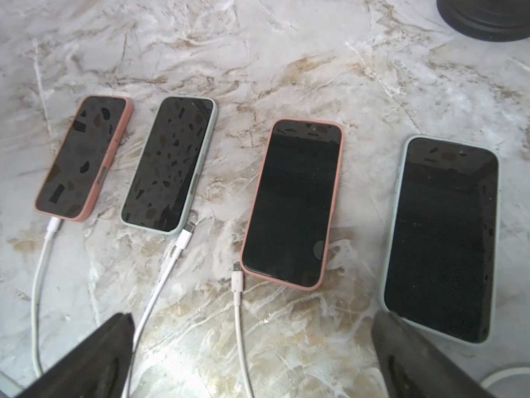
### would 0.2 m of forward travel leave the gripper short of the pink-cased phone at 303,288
Nope

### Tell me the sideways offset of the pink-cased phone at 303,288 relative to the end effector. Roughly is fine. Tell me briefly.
For the pink-cased phone at 303,288: 0.04 m to the right.

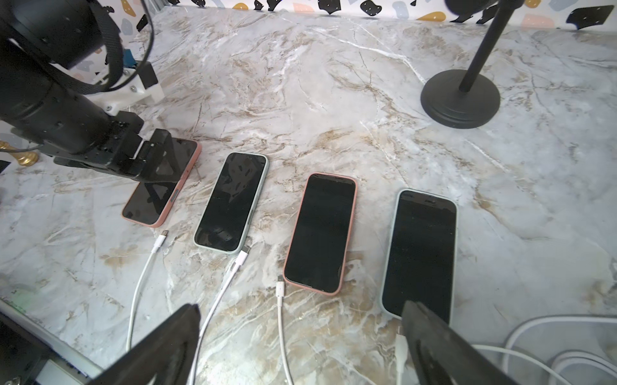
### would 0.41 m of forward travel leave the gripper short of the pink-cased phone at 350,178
Nope

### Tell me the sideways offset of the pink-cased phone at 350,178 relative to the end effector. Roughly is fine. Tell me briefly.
For the pink-cased phone at 350,178: 0.06 m to the right.

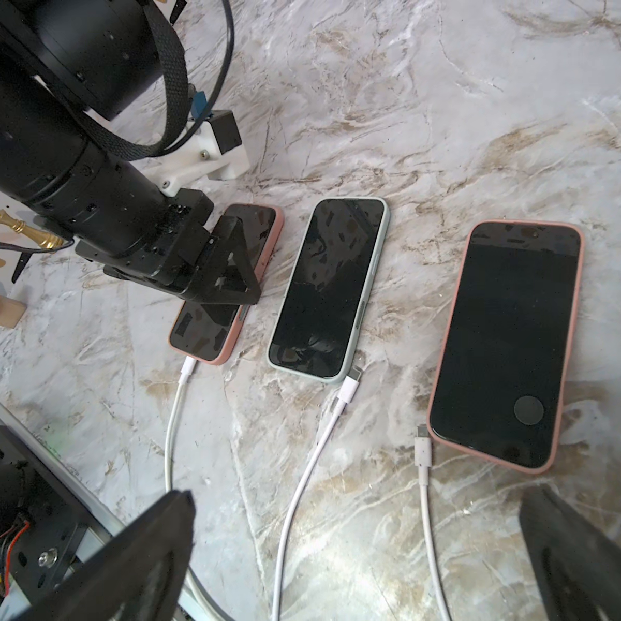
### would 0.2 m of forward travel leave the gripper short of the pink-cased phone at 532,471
Nope

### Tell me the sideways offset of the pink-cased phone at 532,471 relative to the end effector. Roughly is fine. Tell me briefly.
For the pink-cased phone at 532,471: 0.09 m to the right.

